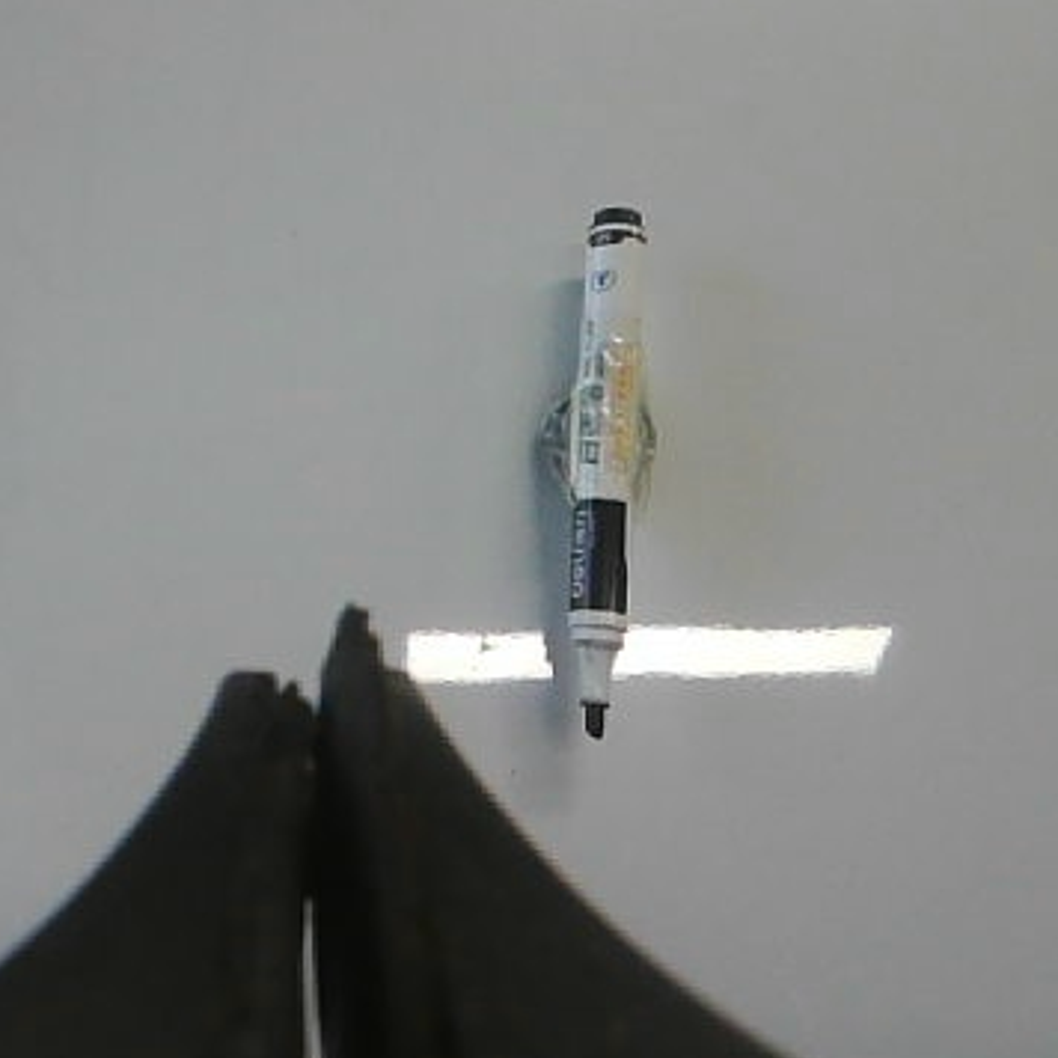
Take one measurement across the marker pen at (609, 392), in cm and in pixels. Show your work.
Real span ≈ 12.8 cm
Edge pixels: (609, 209), (609, 705)
Span in the image = 705 − 209 = 496 px
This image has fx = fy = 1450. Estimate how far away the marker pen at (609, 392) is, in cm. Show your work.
Distance from the camera = focal length × real span / span in the image = 1450 × 12.8 / 496 = 37.4 cm
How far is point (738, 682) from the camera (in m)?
0.377
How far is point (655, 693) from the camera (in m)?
0.376
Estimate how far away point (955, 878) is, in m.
0.366
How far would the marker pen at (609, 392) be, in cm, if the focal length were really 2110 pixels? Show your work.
Distance from the camera = focal length × real span / span in the image = 2110 × 12.8 / 496 = 54.5 cm
